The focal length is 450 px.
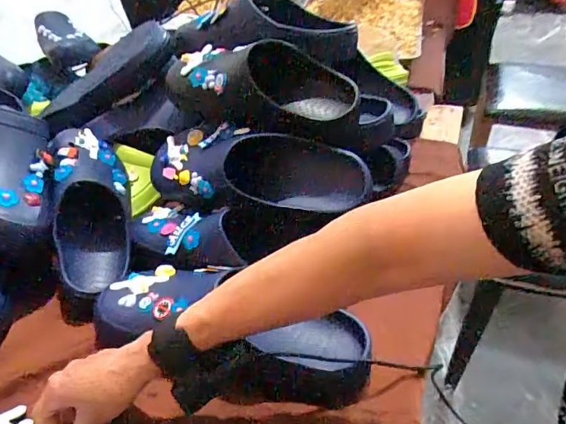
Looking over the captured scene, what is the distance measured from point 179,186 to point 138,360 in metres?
0.29

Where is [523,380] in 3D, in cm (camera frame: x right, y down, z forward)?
(61.8, 43.5, 118.1)

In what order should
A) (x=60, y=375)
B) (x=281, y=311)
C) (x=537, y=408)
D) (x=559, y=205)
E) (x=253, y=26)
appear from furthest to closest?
(x=537, y=408) → (x=253, y=26) → (x=60, y=375) → (x=281, y=311) → (x=559, y=205)

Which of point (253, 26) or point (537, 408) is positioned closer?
point (253, 26)

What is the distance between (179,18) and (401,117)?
0.74 meters

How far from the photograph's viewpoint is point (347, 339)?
0.47m

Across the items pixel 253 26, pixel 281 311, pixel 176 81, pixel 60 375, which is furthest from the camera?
pixel 253 26

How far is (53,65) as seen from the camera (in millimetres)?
1067

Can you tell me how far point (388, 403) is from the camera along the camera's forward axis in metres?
0.45

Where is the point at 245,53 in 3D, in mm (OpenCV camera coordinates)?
(-49, -200, 568)

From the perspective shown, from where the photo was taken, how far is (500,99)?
153.8 centimetres

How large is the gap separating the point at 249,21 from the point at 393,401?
0.55m

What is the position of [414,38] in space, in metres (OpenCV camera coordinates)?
(0.341, -0.454, 1.208)

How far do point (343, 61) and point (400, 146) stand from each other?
0.650ft

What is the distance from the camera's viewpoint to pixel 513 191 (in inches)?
10.16

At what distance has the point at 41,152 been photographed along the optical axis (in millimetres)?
573

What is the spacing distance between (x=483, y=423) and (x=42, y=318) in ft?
3.24

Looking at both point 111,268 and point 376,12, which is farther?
point 376,12

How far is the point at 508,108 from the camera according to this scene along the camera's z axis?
1.51 m

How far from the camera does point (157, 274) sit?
0.52 meters

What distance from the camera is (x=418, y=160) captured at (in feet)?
2.90

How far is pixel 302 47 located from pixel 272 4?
164 mm

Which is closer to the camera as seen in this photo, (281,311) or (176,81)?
(281,311)
